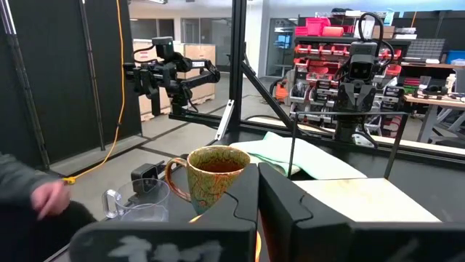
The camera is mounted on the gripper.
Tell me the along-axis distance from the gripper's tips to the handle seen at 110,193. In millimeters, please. 183 mm
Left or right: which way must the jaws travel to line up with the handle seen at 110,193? left
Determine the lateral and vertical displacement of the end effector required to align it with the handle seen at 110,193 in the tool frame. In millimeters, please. 183 mm left, 139 mm down
